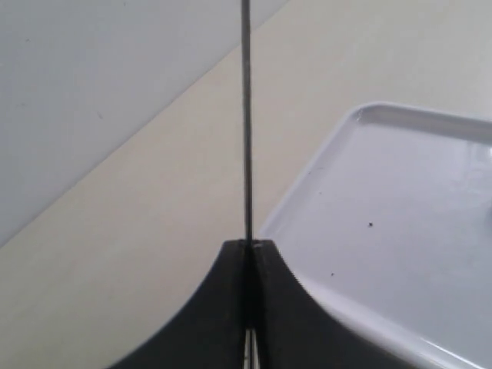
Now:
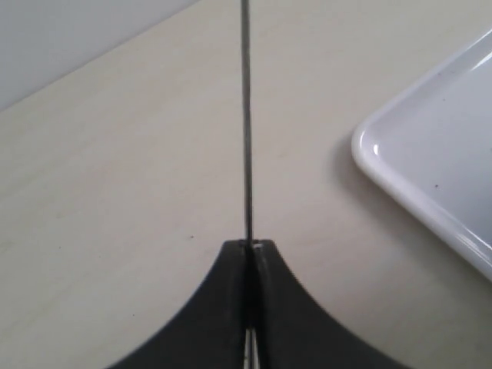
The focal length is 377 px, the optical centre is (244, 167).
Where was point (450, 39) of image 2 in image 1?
[312, 142]
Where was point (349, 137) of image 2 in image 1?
hidden
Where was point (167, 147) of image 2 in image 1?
[82, 316]
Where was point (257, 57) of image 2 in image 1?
[159, 199]
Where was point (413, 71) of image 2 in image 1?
[291, 176]
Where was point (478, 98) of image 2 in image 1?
[346, 185]
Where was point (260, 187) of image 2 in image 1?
hidden
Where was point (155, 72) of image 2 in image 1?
[65, 241]
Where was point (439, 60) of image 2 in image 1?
[308, 161]
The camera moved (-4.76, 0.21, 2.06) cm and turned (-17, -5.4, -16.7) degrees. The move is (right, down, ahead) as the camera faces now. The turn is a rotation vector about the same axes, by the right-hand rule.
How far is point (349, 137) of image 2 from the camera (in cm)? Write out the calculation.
In image 1: hidden, so can't triangulate
Depth by eye ≈ 26.4 cm
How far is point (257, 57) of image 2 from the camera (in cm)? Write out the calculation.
In image 1: (159, 199)
Lens distortion: small
Corrected for the turn = (159, 199) rotated by (17, 5.4, 16.7) degrees = (204, 67)
Shift in x = 204 − 257 = -53 px
Pixels from centre = 204 − 244 = -40 px
Depth = (focal length × move right − pixels from centre × move ahead) / shift = (377 × (-4.76) − (-40) × 2.06) / (-53) = (-1794.52 − (-82.4)) / (-53) = -1712.12 / (-53) = 32.3 cm
